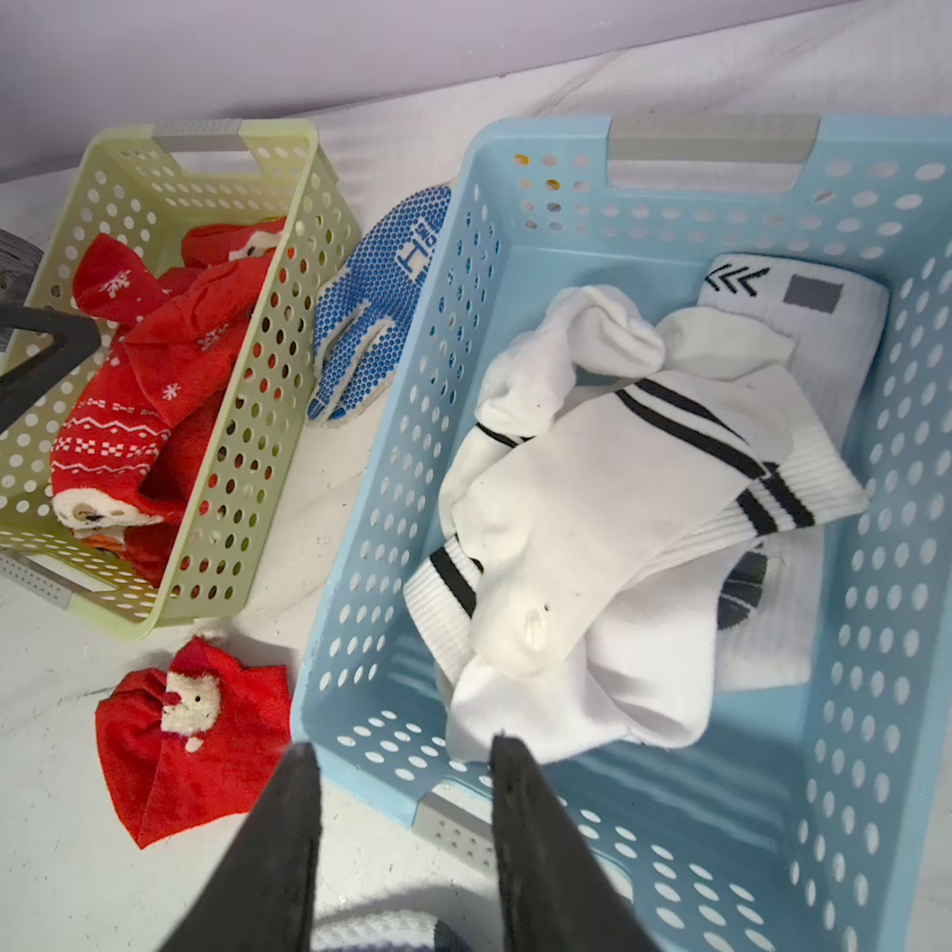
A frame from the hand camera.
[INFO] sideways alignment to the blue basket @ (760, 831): right by 15.6 cm
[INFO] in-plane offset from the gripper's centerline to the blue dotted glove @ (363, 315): left by 2.6 cm, up by 1.2 cm
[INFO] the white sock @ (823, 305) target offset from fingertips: right by 20.1 cm, up by 3.8 cm, forward by 19.9 cm
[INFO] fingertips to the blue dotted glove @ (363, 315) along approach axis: 29.6 cm
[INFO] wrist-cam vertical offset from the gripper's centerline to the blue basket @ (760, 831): down by 14.9 cm
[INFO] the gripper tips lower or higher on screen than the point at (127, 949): higher
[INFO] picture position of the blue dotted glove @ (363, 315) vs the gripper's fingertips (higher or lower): higher
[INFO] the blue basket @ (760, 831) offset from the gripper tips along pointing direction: 8.0 cm
